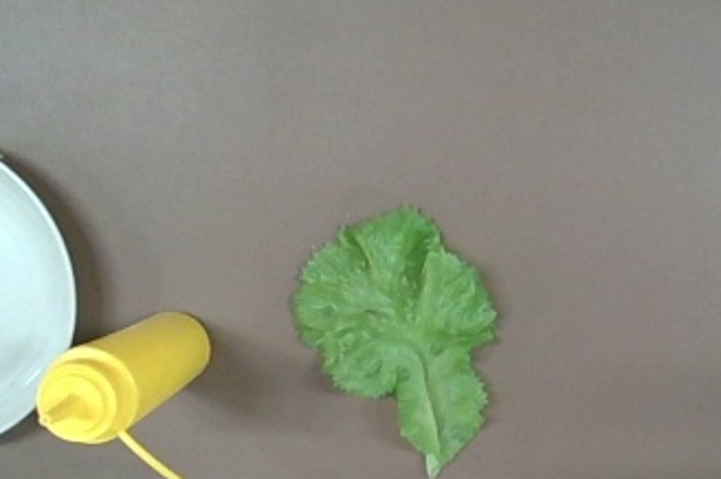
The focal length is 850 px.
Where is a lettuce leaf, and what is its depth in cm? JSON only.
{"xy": [394, 310], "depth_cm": 52.8}
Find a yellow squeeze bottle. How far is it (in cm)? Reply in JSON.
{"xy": [106, 383], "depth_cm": 39.7}
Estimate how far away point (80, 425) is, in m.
0.397
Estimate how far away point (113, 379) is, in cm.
40.2
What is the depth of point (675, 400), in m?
0.555
